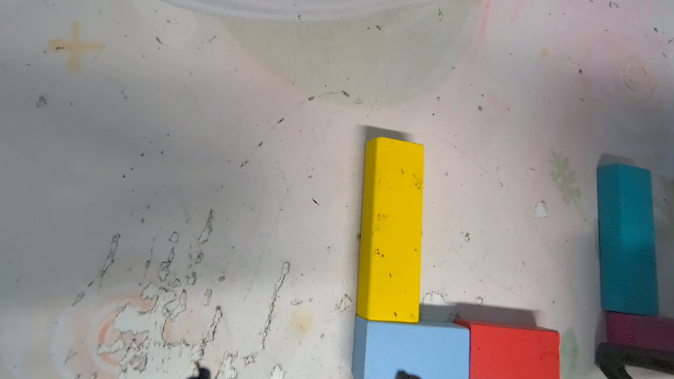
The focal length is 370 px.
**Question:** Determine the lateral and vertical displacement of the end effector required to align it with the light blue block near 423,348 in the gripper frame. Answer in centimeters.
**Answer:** 6.1 centimeters right / 7.6 centimeters down

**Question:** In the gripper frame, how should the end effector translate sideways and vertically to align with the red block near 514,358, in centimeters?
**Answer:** 11.6 centimeters right / 9.1 centimeters down

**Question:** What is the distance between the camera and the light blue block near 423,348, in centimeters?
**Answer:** 18.8 centimeters

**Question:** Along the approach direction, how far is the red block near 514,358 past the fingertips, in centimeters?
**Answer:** 7.3 centimeters

